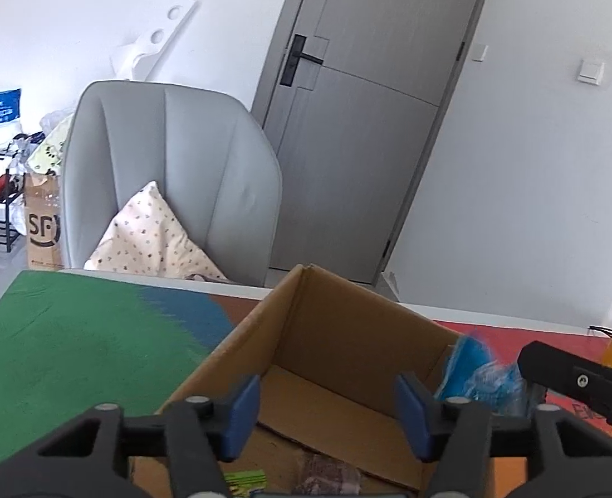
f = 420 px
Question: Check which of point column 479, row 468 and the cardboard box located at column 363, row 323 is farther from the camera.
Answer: The cardboard box located at column 363, row 323 is the more distant one.

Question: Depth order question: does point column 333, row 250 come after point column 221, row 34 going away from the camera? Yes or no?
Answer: Yes

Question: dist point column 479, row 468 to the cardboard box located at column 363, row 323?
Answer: Roughly 246 mm.

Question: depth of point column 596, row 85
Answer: Estimated at 1009 mm.

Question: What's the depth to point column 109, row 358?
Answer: Roughly 306 mm.

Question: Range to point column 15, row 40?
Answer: About 1327 mm.

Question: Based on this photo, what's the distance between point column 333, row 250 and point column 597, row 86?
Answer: Around 1466 mm.

